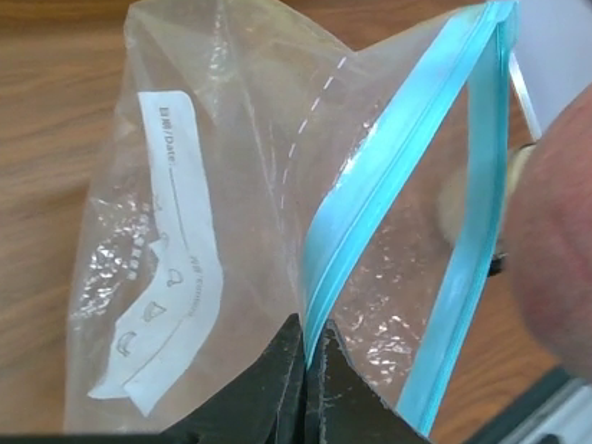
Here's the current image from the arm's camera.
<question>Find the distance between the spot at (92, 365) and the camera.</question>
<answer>about 13.2 inches</answer>
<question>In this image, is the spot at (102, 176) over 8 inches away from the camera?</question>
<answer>yes</answer>
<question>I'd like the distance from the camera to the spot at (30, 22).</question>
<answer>about 14.3 inches</answer>
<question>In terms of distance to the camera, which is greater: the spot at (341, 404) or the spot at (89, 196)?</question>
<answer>the spot at (89, 196)</answer>
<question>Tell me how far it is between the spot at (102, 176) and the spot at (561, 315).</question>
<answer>about 12.4 inches</answer>
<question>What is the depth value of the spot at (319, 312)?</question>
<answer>about 4.8 inches</answer>
